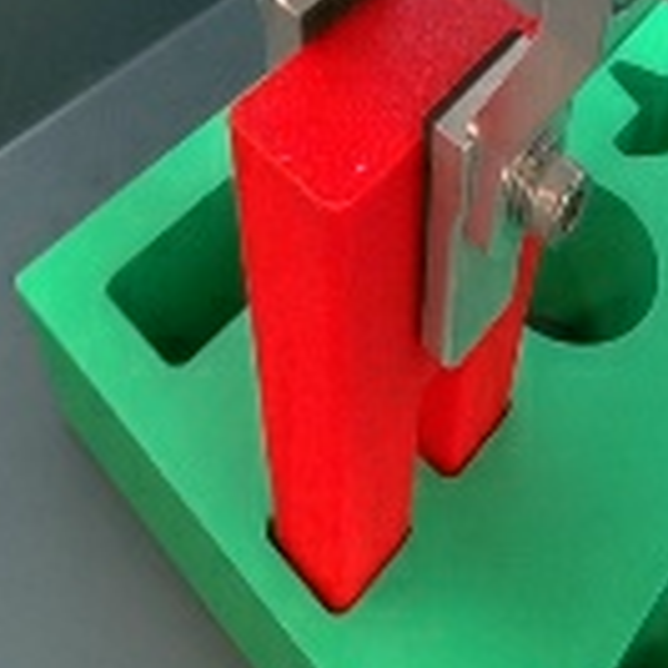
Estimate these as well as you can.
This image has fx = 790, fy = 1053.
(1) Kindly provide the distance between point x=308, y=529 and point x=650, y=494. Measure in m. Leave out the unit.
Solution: 0.086
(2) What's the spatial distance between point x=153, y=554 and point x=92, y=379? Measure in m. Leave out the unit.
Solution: 0.051
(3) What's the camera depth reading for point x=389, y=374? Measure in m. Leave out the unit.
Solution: 0.144
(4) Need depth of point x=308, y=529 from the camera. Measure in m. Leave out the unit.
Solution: 0.166
